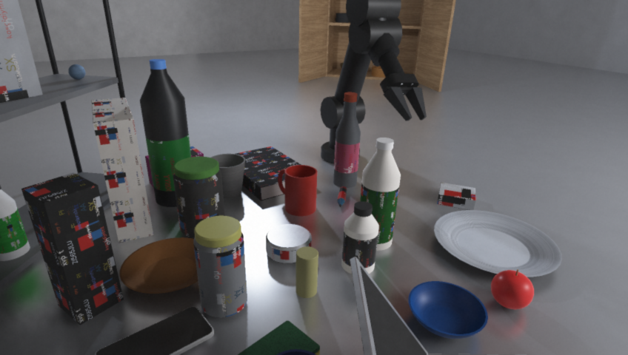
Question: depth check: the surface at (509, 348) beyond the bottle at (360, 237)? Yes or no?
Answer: No.

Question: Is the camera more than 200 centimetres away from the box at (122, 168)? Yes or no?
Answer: No.

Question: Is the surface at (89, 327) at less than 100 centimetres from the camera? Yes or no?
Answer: Yes.

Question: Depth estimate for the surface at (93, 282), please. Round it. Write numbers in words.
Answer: Fifty-six centimetres.

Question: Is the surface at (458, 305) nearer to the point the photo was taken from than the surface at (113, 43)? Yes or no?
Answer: Yes.

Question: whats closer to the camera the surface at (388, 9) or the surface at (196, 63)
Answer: The surface at (388, 9).

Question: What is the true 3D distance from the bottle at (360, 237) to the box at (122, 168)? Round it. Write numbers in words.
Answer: Forty-three centimetres.

